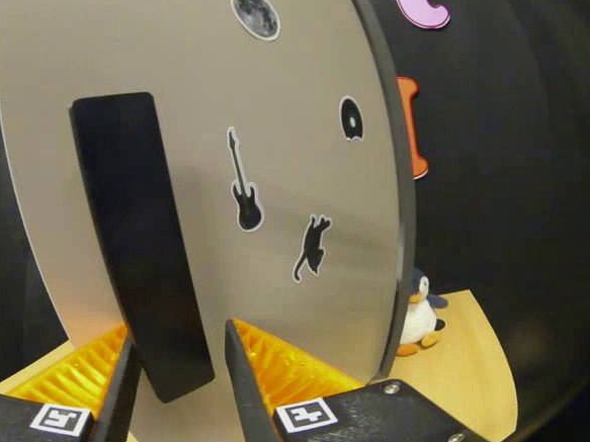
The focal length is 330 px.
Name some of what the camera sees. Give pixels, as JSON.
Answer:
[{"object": "wooden table", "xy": [473, 376]}]

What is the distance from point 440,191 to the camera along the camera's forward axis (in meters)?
0.892

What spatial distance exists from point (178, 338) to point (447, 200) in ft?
3.008

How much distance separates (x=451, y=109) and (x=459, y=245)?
43.7 centimetres

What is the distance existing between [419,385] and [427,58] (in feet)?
2.862

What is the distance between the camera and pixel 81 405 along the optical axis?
0.070 m

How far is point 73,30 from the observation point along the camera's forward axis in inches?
3.46

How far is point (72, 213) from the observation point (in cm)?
10.1

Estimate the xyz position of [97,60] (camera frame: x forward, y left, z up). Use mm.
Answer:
(99, 74, 74)

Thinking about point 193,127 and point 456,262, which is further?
point 456,262

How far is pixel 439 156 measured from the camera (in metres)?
0.859

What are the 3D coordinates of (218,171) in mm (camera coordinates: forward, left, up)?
(156, 37, 28)

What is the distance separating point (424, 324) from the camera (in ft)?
2.088

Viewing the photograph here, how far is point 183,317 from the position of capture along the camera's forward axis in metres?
0.142

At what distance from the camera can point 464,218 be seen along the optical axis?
35.61 inches

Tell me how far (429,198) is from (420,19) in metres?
0.567
